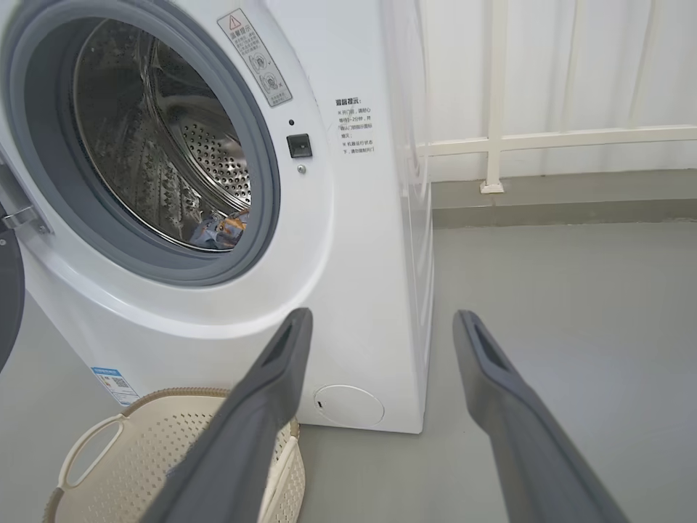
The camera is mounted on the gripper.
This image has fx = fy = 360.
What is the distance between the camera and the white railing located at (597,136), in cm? approx. 92.4 cm
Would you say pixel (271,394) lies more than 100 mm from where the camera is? nope
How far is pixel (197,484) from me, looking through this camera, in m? approx. 0.053 m
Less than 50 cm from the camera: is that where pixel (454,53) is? nope
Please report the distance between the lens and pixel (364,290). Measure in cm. approx. 40.4 cm
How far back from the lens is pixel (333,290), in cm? approx. 41.5 cm
